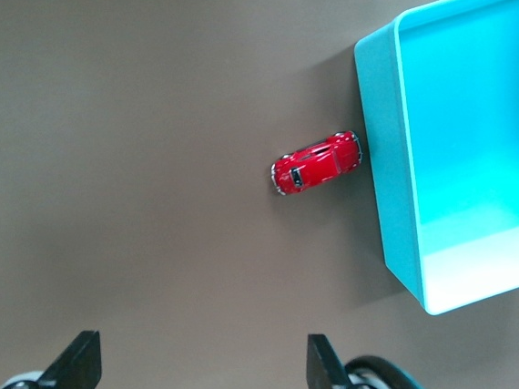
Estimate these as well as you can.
which way do i move the gripper sideways to line up with the red beetle toy?
Answer:
right
In this photo, is the gripper on the right or the left side of the blue box at (381, 183)?
Answer:
left
So if the arm pushes the gripper 20 centimetres forward, do the fingertips end up past the blue box at (381, 183) or not? Answer yes or no.
Answer:
No.
In the camera frame, which vertical direction should the end effector take to avoid the blue box at (381, 183): down or up?
Answer:
down
Suppose the gripper extends 10 centimetres forward. Do the fingertips end up beyond the point level with the red beetle toy? Answer yes or no.
Answer:
No.
